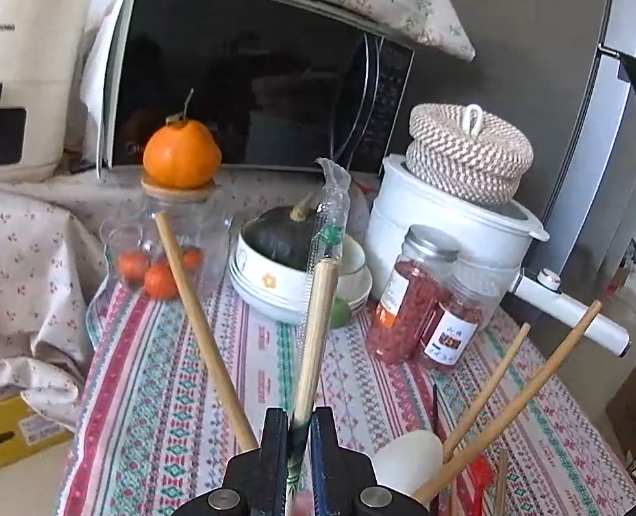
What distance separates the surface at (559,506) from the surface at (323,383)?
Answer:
approx. 28.0 centimetres
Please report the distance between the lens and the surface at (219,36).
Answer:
approx. 42.9 centimetres
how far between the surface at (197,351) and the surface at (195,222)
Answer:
approx. 14.7 centimetres
